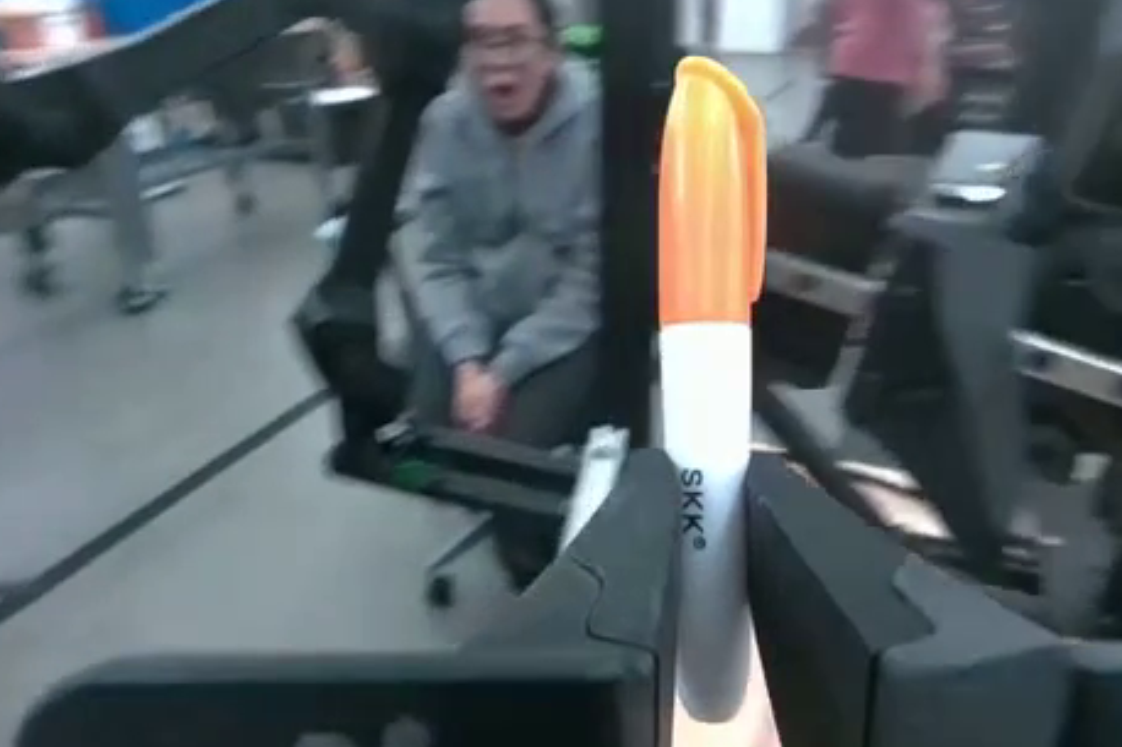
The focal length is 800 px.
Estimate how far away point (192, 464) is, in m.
2.115
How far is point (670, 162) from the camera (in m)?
0.109
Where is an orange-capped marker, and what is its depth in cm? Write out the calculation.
Pixel: (714, 133)
Endpoints: (712, 62), (712, 721)
Apparent size = 721 − 62 = 659 px
True size ≈ 8.6 cm
Distance = focal length × true size ÷ apparent size = 800 × 8.6 ÷ 659 = 10.4 cm
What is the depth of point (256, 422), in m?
2.308
